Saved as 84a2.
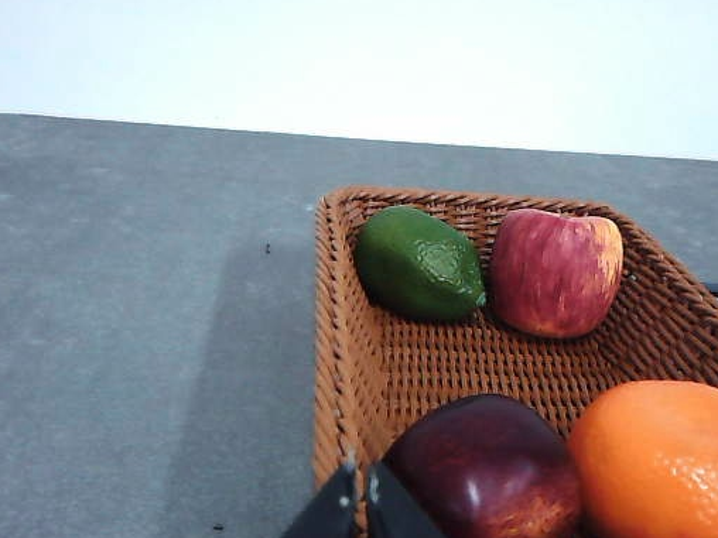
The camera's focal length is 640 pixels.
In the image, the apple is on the right.
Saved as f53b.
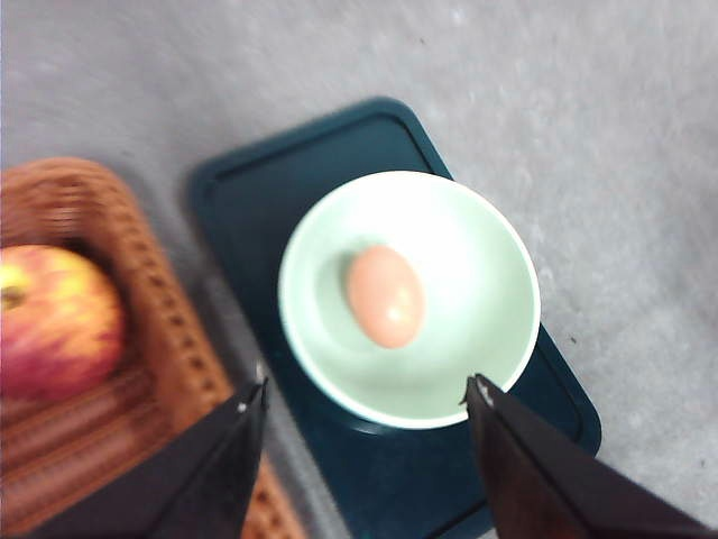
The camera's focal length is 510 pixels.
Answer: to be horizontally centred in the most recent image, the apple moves right.
